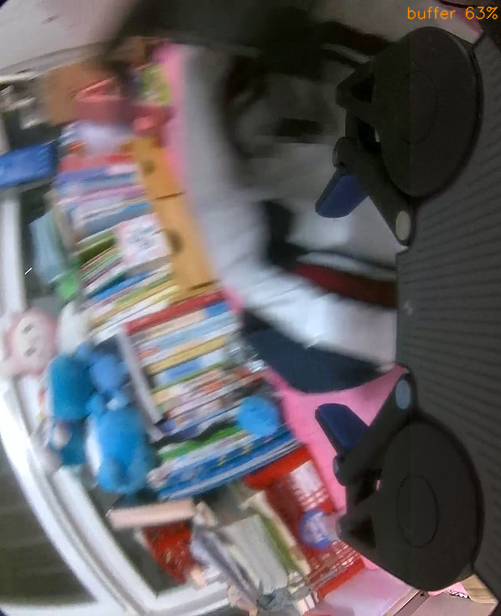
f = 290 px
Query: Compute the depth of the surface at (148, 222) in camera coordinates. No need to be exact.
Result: About 23 inches.
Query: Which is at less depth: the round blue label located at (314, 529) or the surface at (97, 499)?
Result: The round blue label located at (314, 529).
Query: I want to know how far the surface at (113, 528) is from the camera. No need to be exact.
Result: About 19 inches.
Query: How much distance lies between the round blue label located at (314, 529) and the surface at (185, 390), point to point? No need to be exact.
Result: About 15 inches.
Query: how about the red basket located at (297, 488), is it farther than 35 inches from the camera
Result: No.
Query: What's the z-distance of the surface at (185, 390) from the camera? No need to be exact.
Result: About 21 inches.
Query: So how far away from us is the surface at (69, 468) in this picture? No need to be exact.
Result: About 16 inches.
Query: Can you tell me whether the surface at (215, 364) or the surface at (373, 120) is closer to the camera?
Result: The surface at (373, 120).
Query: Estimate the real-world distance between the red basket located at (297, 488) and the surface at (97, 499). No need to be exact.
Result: About 19 inches.
